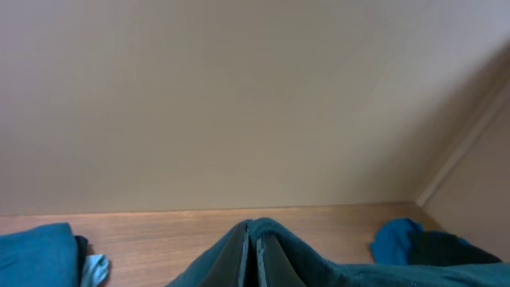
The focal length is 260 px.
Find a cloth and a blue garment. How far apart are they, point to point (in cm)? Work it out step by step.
Cloth: at (37, 250), depth ≈ 49.2 cm
Blue garment: at (94, 273), depth ≈ 54.2 cm
Offset across the image ≈ 10.4 cm
Depth offset = 54.2 - 49.2 = 5.0 cm
Distance = √(offset across the image² + depth offset²) = √(10.4² + 5.0²) = 11.5 cm
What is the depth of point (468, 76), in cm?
73.4
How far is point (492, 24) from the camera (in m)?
0.647
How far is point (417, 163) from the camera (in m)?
0.918
